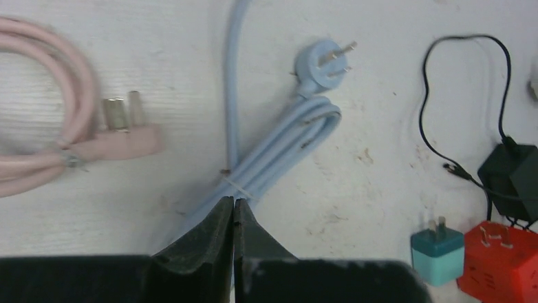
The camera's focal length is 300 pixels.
Query: Please indicate whether the teal plug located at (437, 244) is to the left or right of the robot's gripper in the image.
Result: right
Query: In this view, are the fingertips located to the left of the red adapter?
Result: yes
Query: Would the gripper's fingertips be short of the teal plug after a 70 millimeters push forward?
Result: no
